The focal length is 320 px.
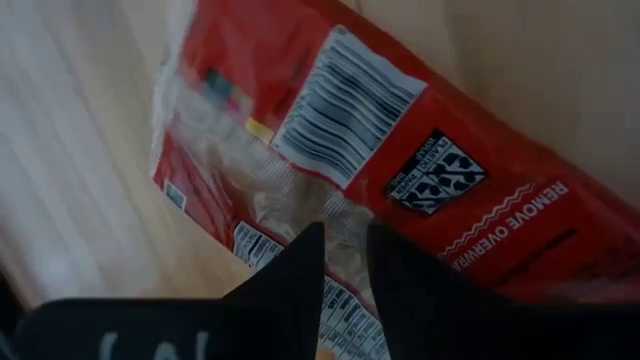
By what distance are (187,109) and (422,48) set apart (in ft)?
0.224

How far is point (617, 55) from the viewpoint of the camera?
0.197 feet

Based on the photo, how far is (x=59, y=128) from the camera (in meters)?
0.136

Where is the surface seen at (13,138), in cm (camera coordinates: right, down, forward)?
(-14.7, -2.1, 15.2)

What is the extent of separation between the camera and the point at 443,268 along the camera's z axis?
71 mm

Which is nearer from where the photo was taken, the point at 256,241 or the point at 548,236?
the point at 548,236

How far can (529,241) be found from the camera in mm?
74

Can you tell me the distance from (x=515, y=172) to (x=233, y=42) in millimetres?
74

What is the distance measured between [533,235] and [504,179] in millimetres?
15

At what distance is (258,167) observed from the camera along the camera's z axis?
0.311 ft

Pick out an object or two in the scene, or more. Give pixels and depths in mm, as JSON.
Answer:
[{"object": "red popcorn bag", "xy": [401, 130], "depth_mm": 75}, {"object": "pale printed panel", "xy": [348, 108], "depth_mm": 77}]

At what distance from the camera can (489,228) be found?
76 mm

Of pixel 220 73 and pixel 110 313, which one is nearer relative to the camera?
pixel 110 313

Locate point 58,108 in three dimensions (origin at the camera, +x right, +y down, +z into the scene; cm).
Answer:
(-10.8, -3.1, 13.1)

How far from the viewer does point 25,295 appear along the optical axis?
22.0 centimetres

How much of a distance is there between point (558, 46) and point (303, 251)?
69 mm

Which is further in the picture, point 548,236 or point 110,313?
point 548,236

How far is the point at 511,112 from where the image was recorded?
0.071 m
